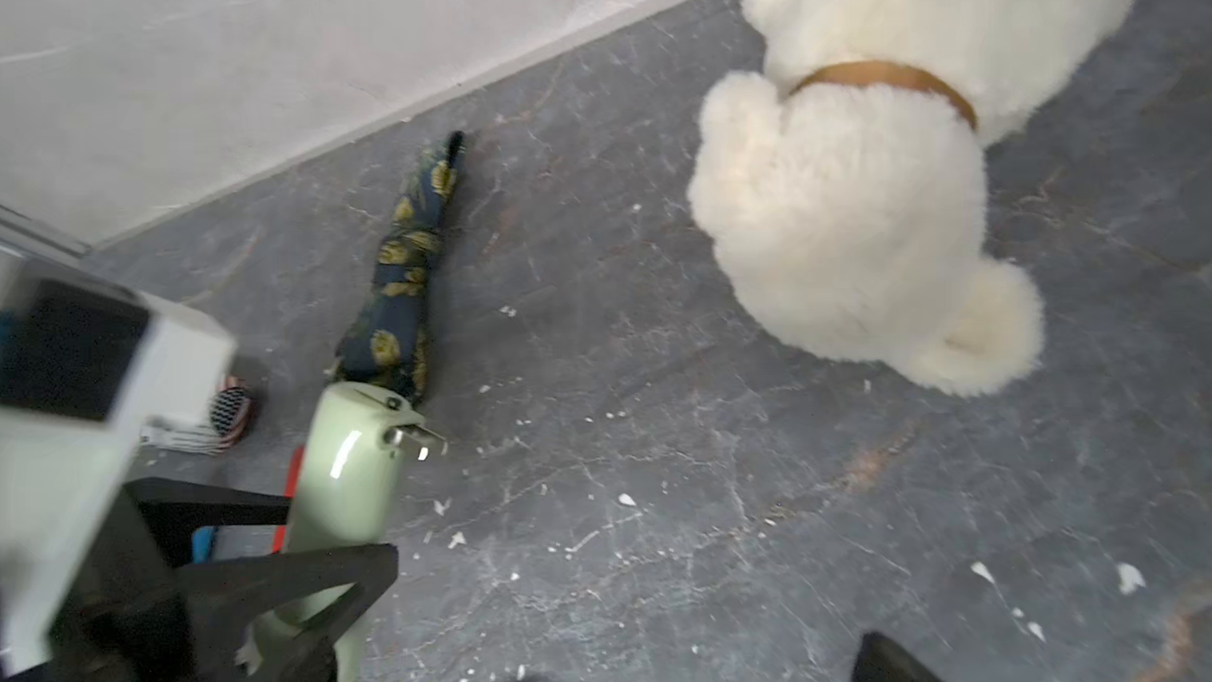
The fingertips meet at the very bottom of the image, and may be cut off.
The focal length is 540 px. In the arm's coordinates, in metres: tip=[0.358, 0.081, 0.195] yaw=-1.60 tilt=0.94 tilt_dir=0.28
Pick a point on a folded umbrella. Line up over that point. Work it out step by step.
Folded umbrella: pixel (403, 289)
Spot straight below the gripper: (751, 631)
Gap right in the image ≈ -0.212 m
Gap up in the image ≈ 0.195 m
Image right, in the arm's axes = (cos(yaw), sin(yaw)) = (cos(-1.60), sin(-1.60)) = (-0.029, -1.000)
Image up, in the arm's axes = (-sin(yaw), cos(yaw)) = (1.000, -0.029)
Move = gap right × image right + gap up × image up = -0.212 × (-0.029, -1.000) + 0.195 × (1.000, -0.029) = (0.201, 0.206) m
Target = tip + move = (0.358, 0.081) + (0.201, 0.206) = (0.559, 0.287) m
Length of the move = √(0.201² + 0.206²) = 0.288 m
Lined up before moving (within 0.02 m)? 0.288 ≥ 0.02, so no
